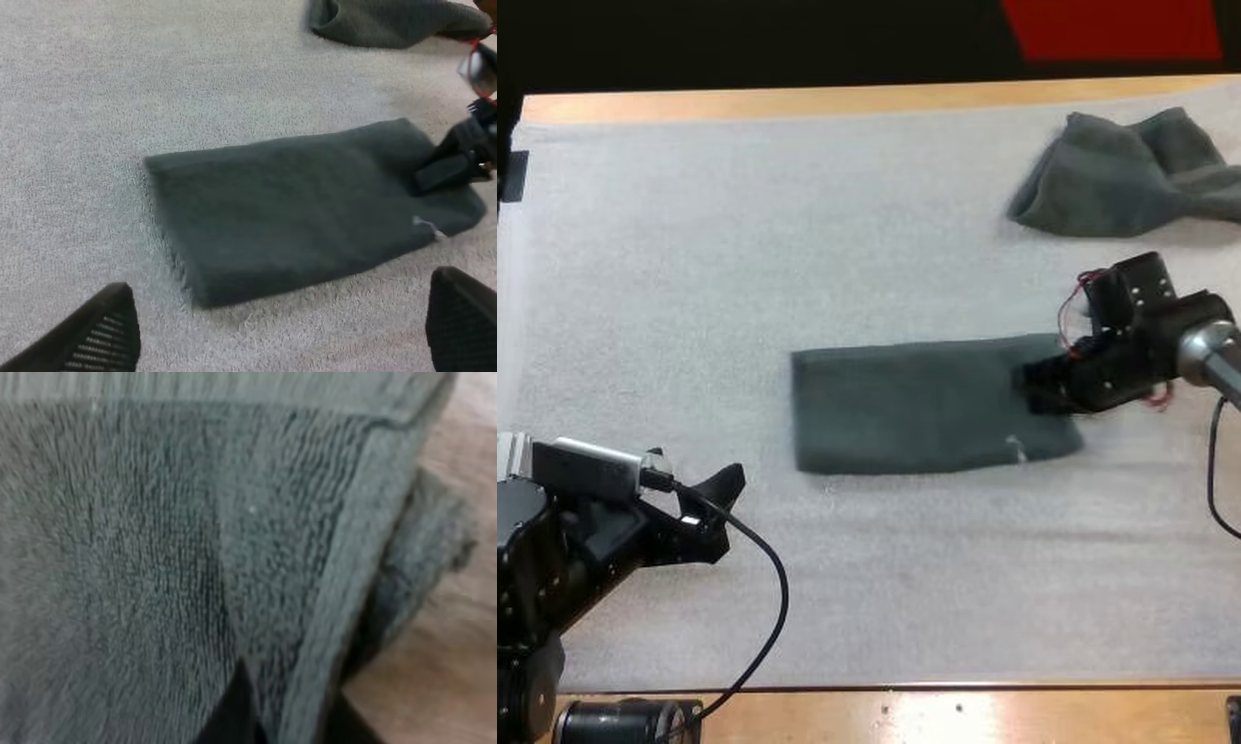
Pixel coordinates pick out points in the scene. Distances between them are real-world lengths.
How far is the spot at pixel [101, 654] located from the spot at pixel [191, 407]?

approx. 10.4 cm

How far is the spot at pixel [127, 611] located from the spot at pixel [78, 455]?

approx. 6.1 cm

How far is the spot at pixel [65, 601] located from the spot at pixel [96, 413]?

approx. 7.6 cm

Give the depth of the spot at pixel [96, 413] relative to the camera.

approx. 16.9 cm

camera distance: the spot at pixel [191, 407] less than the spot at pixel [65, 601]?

yes

